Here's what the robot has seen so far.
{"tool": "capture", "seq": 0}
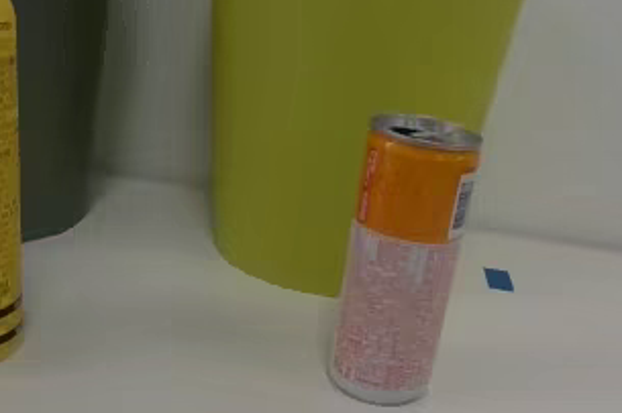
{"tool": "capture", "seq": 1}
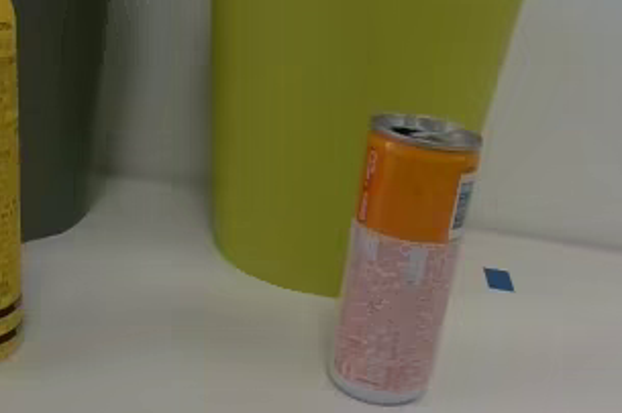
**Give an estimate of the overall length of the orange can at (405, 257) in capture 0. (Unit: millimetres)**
139

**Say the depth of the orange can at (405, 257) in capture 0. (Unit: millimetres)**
357

